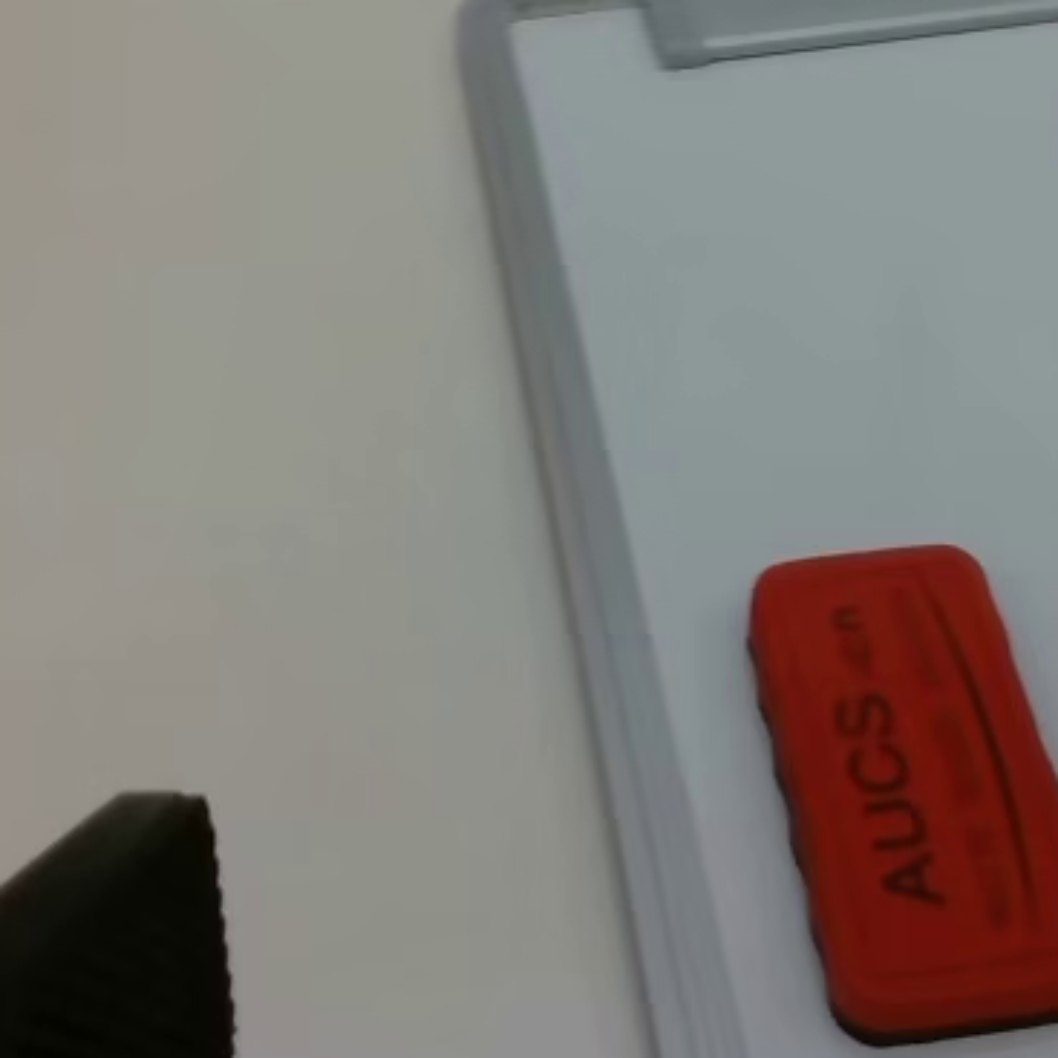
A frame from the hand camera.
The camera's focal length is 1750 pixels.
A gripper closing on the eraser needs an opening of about 5.8cm.
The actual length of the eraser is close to 11.1cm.
